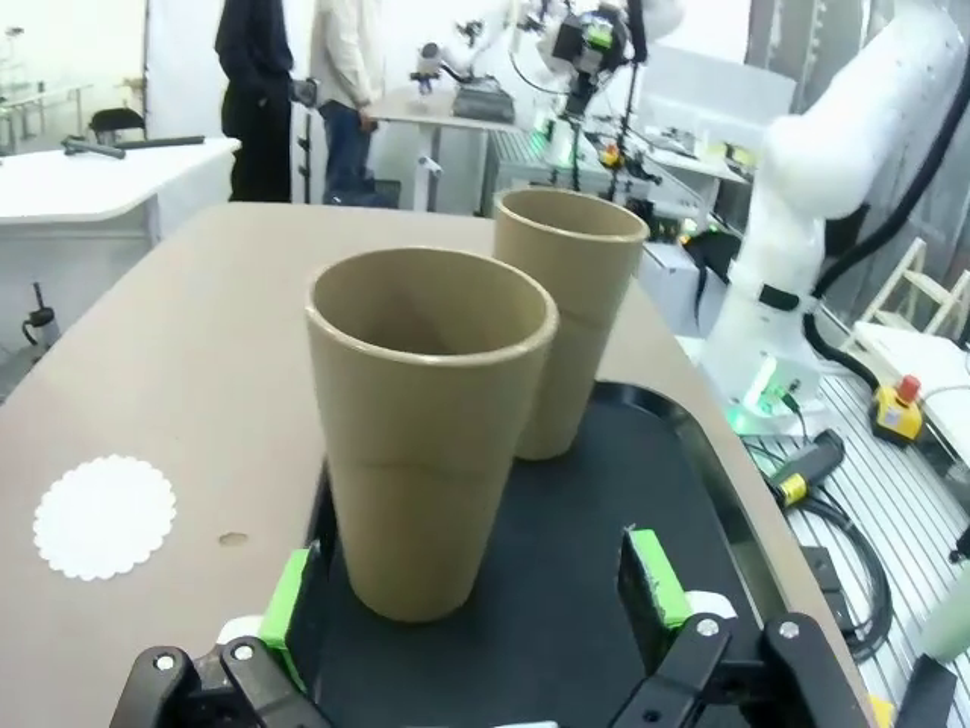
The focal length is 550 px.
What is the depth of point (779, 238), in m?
0.60
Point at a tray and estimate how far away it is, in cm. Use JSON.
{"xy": [540, 648], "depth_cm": 24.0}
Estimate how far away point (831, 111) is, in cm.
48.2
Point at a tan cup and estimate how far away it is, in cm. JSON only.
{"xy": [429, 340], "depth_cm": 23.2}
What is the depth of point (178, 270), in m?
0.53
